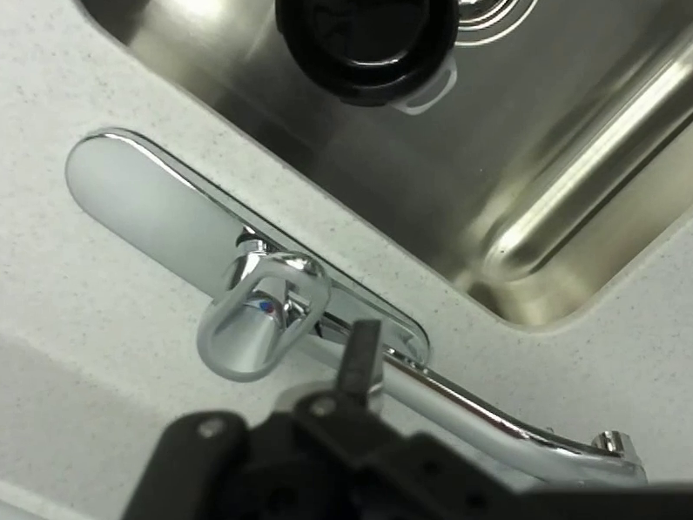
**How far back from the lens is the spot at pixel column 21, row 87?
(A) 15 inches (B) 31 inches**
(A) 15 inches

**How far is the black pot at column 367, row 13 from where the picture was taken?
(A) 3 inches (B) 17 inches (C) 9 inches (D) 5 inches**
(B) 17 inches

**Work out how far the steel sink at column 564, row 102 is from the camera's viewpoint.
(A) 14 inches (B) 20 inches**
(B) 20 inches

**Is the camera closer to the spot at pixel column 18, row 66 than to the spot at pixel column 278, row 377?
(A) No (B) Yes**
(B) Yes

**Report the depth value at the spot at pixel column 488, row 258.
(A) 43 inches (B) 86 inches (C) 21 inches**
(C) 21 inches

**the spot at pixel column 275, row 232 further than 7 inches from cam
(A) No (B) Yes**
(B) Yes

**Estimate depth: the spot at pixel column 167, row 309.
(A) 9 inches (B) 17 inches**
(B) 17 inches

